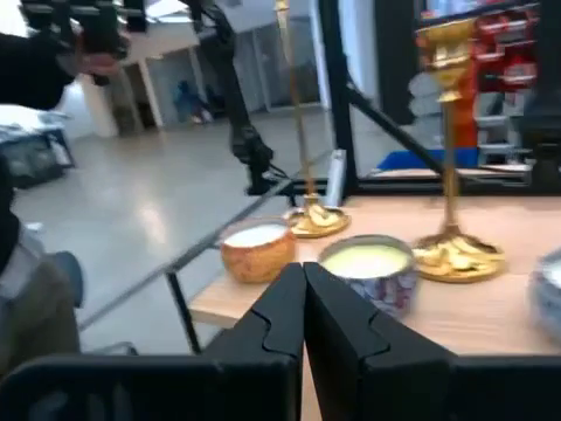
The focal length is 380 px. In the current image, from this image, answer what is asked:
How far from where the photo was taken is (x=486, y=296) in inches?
9.42

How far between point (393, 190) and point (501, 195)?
19.6 cm

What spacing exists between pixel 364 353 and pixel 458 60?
9.02 inches

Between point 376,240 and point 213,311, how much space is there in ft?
0.41

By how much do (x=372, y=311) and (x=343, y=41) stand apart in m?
0.76

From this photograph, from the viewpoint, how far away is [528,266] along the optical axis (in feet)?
0.86

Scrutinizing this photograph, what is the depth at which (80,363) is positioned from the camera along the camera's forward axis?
34mm

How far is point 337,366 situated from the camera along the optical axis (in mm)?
70

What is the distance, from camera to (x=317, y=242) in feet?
1.10

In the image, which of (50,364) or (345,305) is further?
(345,305)

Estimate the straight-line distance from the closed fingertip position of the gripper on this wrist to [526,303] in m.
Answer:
0.19

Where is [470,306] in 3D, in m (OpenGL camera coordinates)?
(0.114, -0.058, -0.233)

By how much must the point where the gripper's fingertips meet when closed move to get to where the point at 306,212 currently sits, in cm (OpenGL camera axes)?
(2.0, 1.7, -26.3)

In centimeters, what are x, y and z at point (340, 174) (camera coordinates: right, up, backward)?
(12.5, 7.5, -80.4)

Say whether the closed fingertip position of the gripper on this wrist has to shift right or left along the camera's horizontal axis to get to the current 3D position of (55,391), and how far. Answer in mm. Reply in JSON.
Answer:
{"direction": "left", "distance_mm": 26}

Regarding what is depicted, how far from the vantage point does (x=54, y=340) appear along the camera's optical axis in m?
0.68

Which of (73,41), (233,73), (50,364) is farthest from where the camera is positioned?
(233,73)

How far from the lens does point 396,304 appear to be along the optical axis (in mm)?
217

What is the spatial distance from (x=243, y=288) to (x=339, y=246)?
3.24 inches

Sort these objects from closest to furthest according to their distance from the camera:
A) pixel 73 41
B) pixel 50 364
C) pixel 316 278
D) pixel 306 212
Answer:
pixel 50 364 → pixel 316 278 → pixel 306 212 → pixel 73 41

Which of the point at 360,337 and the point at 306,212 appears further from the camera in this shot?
the point at 306,212

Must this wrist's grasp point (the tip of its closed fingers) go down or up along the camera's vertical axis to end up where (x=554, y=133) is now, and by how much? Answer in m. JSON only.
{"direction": "up", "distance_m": 0.148}

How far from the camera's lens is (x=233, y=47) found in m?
0.85

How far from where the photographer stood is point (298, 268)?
9.9 cm

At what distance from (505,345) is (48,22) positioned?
680 millimetres

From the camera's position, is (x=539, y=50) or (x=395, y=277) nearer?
(x=395, y=277)

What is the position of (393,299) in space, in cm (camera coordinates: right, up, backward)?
(6.3, -5.0, -21.5)
